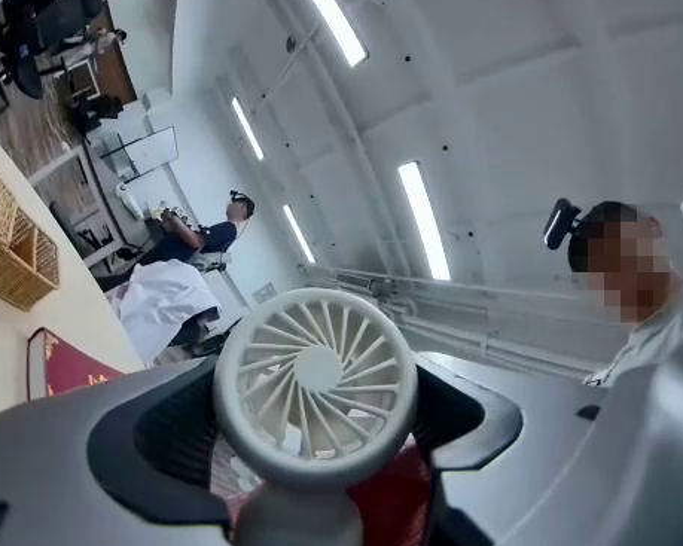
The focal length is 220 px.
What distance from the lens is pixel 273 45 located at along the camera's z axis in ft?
7.851

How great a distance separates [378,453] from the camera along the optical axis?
0.238 ft

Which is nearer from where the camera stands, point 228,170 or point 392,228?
point 392,228

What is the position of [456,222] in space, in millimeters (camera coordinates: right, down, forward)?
(1474, -616, 2725)

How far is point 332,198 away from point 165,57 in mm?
4554

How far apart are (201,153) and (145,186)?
137.0cm

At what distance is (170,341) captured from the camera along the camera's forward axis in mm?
804

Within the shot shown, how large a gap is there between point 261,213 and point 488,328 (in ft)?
15.402

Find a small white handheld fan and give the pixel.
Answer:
(314, 375)

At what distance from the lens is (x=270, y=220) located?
16.046 feet

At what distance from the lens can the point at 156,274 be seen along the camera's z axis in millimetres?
934

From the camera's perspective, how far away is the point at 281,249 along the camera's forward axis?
514.9 centimetres

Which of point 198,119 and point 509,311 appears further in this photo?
point 198,119

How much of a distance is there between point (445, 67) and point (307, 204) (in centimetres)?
321.9

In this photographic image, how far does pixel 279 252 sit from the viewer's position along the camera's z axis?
201.38 inches

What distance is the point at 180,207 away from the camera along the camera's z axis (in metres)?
3.764

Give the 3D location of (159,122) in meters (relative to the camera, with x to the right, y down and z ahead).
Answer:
(-3.592, -2.990, 3.039)

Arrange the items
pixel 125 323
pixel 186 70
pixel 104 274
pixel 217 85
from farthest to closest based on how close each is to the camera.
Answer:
pixel 217 85 > pixel 186 70 > pixel 104 274 > pixel 125 323
